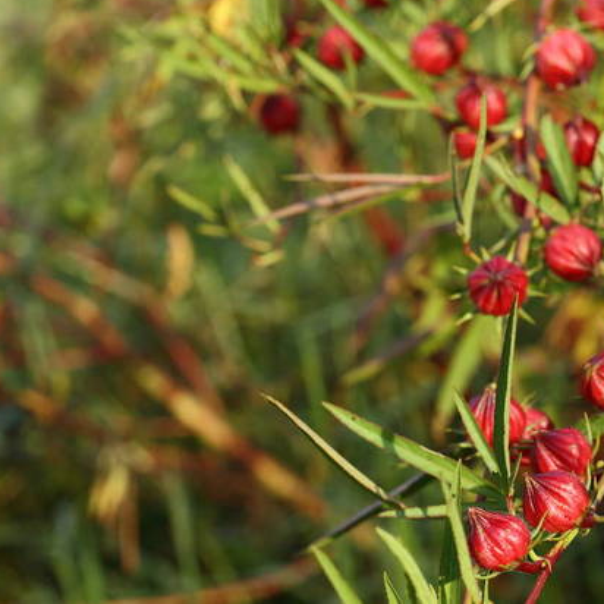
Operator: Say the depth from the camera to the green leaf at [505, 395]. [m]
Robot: 0.56
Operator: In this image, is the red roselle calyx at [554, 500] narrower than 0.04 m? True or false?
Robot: True.
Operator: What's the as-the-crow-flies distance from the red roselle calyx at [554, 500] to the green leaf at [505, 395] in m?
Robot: 0.04
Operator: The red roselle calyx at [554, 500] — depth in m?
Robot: 0.56
